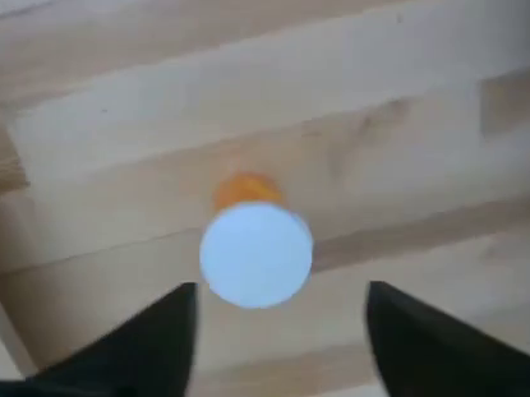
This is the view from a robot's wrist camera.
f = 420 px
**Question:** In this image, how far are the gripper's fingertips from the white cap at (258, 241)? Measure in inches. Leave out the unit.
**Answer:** 2.2

